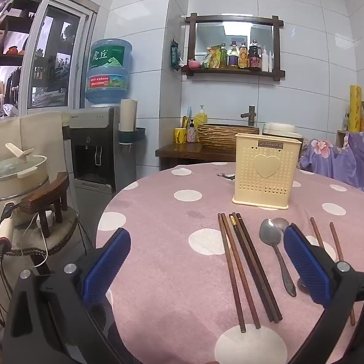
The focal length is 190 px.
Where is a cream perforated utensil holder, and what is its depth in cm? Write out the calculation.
Location: (264, 172)
Opposite edges: (235, 167), (293, 174)
Apparent size = √((293 - 235)² + (174 - 167)²) = 58 px
True size ≈ 12.9 cm
Depth = focal length · true size / apparent size = 190 · 12.9 / 58 = 42.3 cm
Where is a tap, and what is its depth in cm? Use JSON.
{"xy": [252, 116], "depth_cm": 128.5}
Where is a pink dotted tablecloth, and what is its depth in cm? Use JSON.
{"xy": [160, 223], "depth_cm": 34.0}
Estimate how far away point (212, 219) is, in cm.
36.3
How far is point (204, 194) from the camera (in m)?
0.48
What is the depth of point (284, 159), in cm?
37.5
